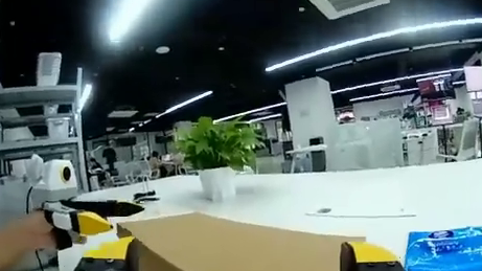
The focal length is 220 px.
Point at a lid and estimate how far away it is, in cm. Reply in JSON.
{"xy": [274, 269], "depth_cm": 15.0}
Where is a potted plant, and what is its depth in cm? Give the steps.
Pixel: (219, 149)
Edge pixels: (196, 169), (256, 133)
Size in the image = √((256 − 196)² + (169 − 133)²) = 70 px
Real size ≈ 28.0 cm
Distance = focal length × real size / size in the image = 220 × 28.0 / 70 = 88.0 cm
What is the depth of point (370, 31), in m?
2.81
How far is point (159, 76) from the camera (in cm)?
405.4
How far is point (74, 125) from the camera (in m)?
1.93
